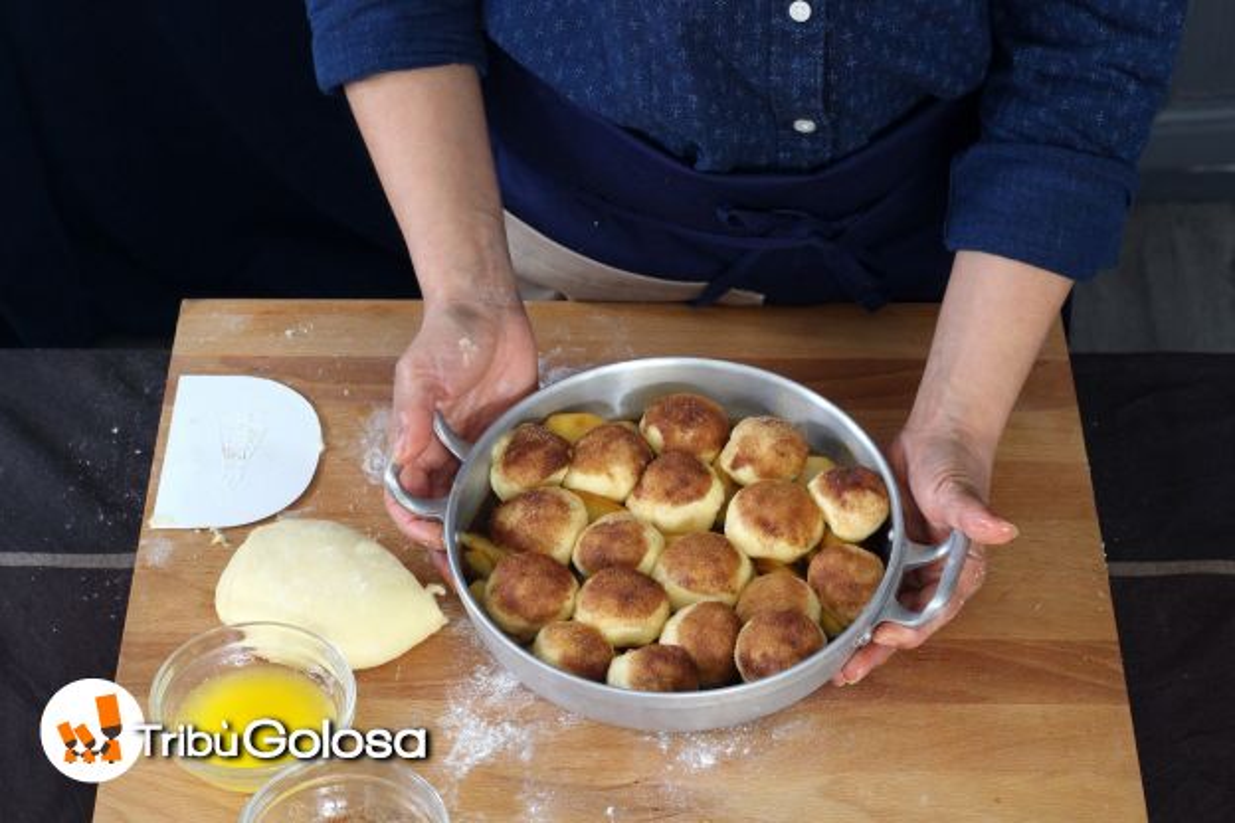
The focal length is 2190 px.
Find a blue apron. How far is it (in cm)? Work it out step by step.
Pixel: (739, 210)
Edge pixels: (497, 167), (941, 234)
Span in the image = √((941 − 497)² + (234 − 167)²) = 449 px
Actual span ≈ 30.2 cm
Distance = focal length × actual span ÷ span in the image = 2190 × 30.2 ÷ 449 = 147.3 cm
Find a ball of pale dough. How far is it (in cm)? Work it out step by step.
Pixel: (329, 590)
Edge pixels: (228, 562), (444, 624)
Span in the image = √((444 − 228)² + (624 − 562)²) = 225 px
Actual span ≈ 13.4 cm
Distance = focal length × actual span ÷ span in the image = 2190 × 13.4 ÷ 225 = 130.4 cm
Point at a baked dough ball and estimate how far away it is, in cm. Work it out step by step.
Pixel: (701, 570)
Edge pixels: (652, 570), (753, 568)
Span in the image = √((753 − 652)² + (570 − 568)²) = 101 px
Actual span ≈ 5.9 cm
Distance = focal length × actual span ÷ span in the image = 2190 × 5.9 ÷ 101 = 127.9 cm
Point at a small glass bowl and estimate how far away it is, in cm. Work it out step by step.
Pixel: (242, 655)
Edge pixels: (151, 713), (343, 657)
Span in the image = √((343 − 151)² + (713 − 657)²) = 200 px
Actual span ≈ 11.6 cm
Distance = focal length × actual span ÷ span in the image = 2190 × 11.6 ÷ 200 = 127.0 cm
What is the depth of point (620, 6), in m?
1.33
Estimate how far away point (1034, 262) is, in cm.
135.7
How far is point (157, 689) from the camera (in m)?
1.25
